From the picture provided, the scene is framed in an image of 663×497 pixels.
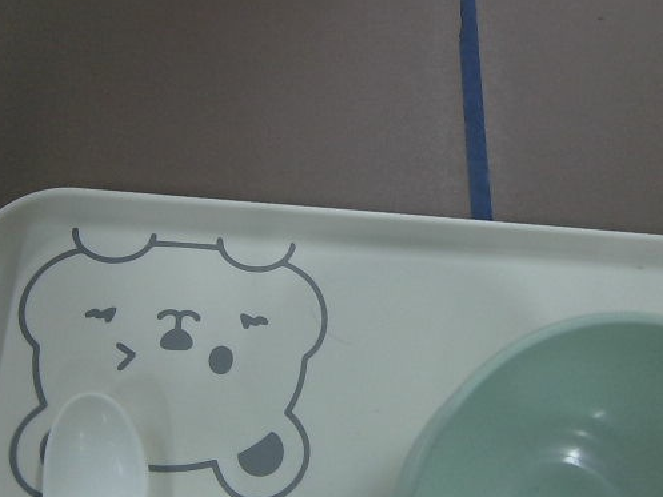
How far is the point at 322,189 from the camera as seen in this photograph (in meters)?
0.266

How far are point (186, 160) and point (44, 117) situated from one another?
0.196 feet

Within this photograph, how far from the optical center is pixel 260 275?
24.9cm

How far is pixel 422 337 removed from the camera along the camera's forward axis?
0.251m

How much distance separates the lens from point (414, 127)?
283 mm

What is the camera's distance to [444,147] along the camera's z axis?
282 millimetres

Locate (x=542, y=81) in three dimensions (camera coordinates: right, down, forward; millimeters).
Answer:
(103, -82, 301)

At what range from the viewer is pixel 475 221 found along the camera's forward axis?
0.265 meters

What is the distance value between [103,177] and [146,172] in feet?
0.055

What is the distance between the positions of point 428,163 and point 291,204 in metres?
0.066

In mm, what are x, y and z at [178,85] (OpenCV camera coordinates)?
(-67, -71, 272)

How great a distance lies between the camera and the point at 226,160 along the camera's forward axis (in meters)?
0.264

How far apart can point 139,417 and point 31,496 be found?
0.042 m

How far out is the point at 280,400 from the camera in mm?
235

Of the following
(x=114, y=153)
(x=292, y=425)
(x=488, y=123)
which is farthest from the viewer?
(x=488, y=123)

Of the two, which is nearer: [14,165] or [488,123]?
[14,165]

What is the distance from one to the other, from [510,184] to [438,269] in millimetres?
56

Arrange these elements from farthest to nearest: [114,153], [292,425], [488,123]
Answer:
[488,123]
[114,153]
[292,425]

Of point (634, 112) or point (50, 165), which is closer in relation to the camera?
point (50, 165)

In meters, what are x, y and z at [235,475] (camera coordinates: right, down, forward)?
(-0.034, 0.082, 0.224)

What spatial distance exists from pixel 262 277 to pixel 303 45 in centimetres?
11.3

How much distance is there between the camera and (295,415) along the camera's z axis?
0.767 ft

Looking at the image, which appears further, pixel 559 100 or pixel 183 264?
pixel 559 100
